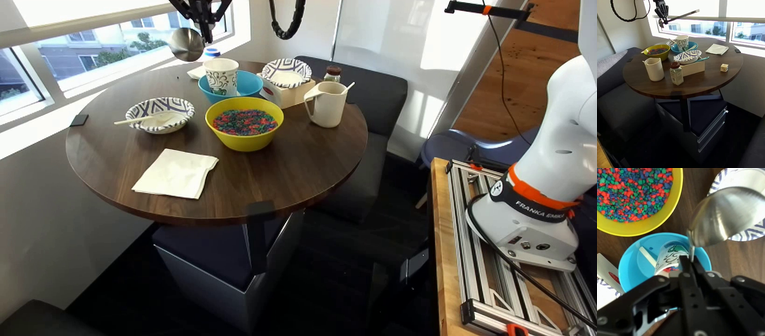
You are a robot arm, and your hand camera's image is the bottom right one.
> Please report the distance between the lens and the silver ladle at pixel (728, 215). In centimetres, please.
Approximately 12.7 centimetres.
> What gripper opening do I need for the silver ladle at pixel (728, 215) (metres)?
Roughly 0.035 metres.
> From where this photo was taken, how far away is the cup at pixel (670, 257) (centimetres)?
It's roughly 29.1 centimetres from the lens.
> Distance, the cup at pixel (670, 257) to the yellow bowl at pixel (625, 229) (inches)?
Around 3.6 inches, point to point.
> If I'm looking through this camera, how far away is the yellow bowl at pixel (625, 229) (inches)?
12.2 inches.
